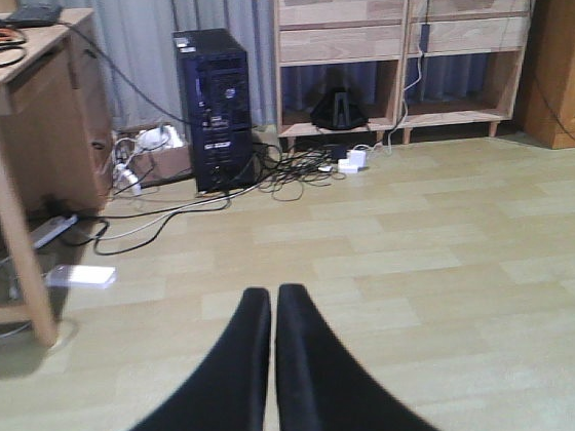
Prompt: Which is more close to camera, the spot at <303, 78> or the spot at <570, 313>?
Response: the spot at <570, 313>

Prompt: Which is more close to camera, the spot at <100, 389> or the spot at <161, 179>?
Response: the spot at <100, 389>

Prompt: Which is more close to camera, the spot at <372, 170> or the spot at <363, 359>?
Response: the spot at <363, 359>

